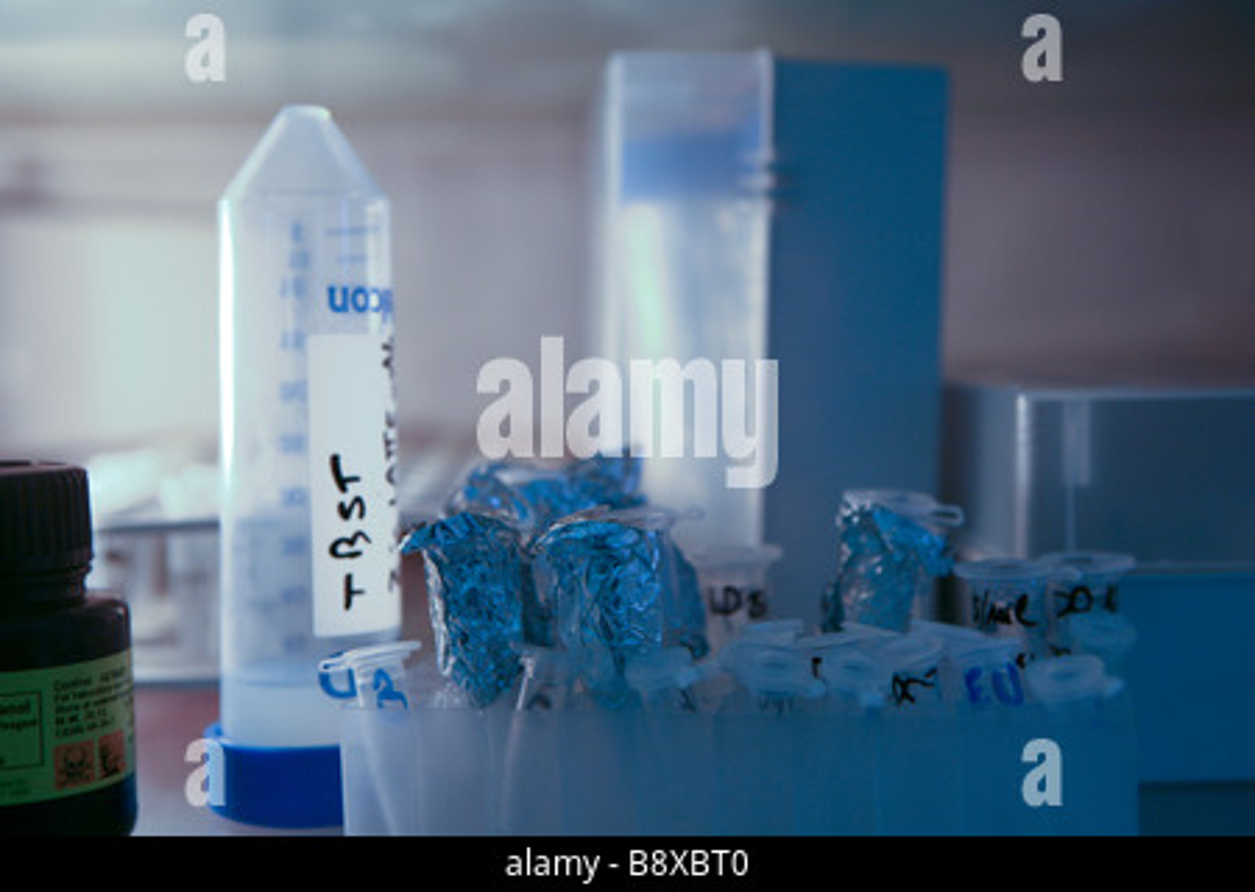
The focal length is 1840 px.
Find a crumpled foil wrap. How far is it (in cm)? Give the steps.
Position in the image: (475, 600)
Edges: (464, 514), (489, 703)
Size in pixels = sqrt((489 - 464)^2 + (703 - 514)^2) = 191 px
Real size ≈ 2.9 cm
Depth = focal length * real size / size in pixels = 1840 * 2.9 / 191 = 27.9 cm
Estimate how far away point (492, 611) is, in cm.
27.9
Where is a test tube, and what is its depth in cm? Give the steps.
Position in the image: (302, 430)
Edges: (297, 754), (313, 107)
Size in pixels = sqrt((313 - 297)^2 + (754 - 107)^2) = 647 px
Real size ≈ 10.6 cm
Depth = focal length * real size / size in pixels = 1840 * 10.6 / 647 = 30.1 cm
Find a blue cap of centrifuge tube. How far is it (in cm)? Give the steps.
Position in the image: (274, 784)
Edges: (210, 770), (341, 798)
Size in pixels = sqrt((341 - 210)^2 + (798 - 770)^2) = 134 px
Real size ≈ 2.1 cm
Depth = focal length * real size / size in pixels = 1840 * 2.1 / 134 = 28.8 cm
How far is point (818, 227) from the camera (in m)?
0.371
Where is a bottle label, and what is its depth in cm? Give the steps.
Position in the image: (352, 486)
Edges: (350, 335), (358, 634)
Size in pixels = sqrt((358 - 350)^2 + (634 - 335)^2) = 299 px
Real size ≈ 4.9 cm
Depth = focal length * real size / size in pixels = 1840 * 4.9 / 299 = 30.2 cm
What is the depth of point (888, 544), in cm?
30.4
